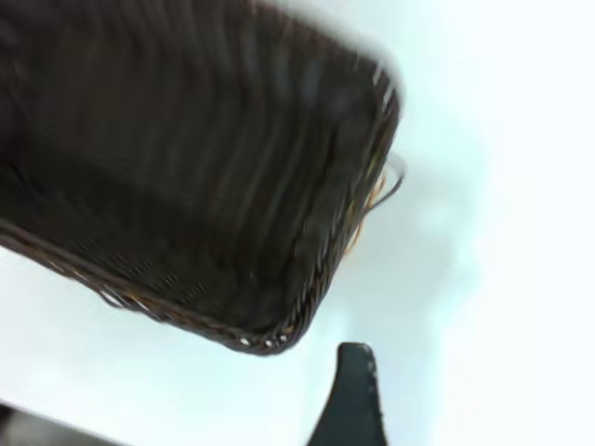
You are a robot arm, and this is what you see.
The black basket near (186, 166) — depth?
48.0 cm.

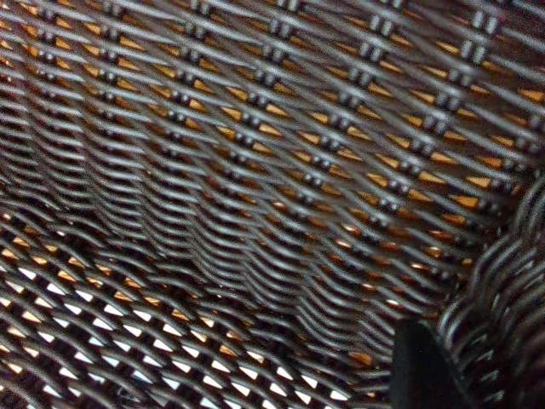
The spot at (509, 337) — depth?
13.2 cm.

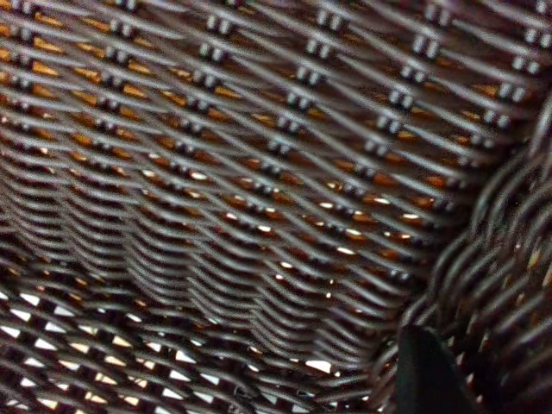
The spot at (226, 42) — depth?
12.8 cm.

